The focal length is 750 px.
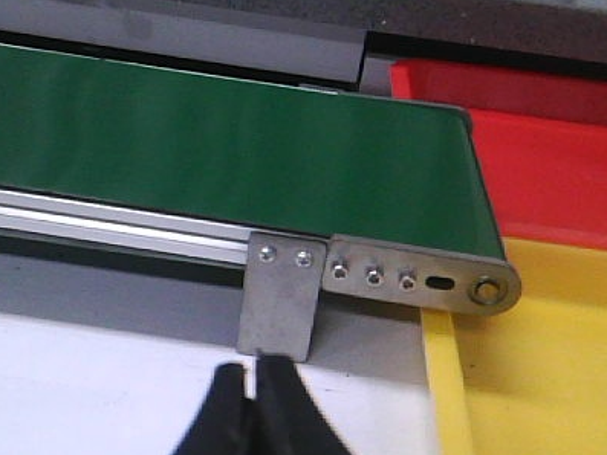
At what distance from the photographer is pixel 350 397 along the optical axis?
0.337 meters

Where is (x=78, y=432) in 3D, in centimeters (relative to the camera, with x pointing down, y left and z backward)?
(8.3, 9.1, -30.0)

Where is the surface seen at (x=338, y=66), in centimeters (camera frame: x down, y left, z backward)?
(-13.4, -2.9, -62.6)

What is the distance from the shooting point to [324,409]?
32.9 centimetres

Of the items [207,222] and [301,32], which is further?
[301,32]

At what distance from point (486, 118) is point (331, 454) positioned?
1.819 feet

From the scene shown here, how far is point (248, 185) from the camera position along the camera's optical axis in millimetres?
341

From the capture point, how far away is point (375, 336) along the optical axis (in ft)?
1.223

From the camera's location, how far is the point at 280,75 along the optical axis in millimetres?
635

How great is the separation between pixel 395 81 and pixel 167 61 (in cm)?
19.5

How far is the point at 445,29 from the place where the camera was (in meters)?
0.581

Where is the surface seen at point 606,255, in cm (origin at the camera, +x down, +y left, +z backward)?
(1.4, -15.6, -40.5)

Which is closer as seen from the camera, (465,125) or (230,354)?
(230,354)

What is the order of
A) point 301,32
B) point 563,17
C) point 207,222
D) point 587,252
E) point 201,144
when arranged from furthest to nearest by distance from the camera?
1. point 301,32
2. point 563,17
3. point 587,252
4. point 201,144
5. point 207,222

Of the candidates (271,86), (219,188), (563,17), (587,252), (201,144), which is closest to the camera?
(219,188)

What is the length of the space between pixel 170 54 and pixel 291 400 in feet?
1.858

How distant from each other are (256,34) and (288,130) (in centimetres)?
24.3

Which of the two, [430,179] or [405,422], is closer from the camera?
[405,422]

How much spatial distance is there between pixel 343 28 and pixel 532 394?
35.3 centimetres

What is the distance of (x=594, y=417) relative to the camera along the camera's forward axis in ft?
1.134

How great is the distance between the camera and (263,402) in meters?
0.097

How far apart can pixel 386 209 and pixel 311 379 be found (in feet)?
0.274

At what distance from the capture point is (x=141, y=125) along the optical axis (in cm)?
37.6
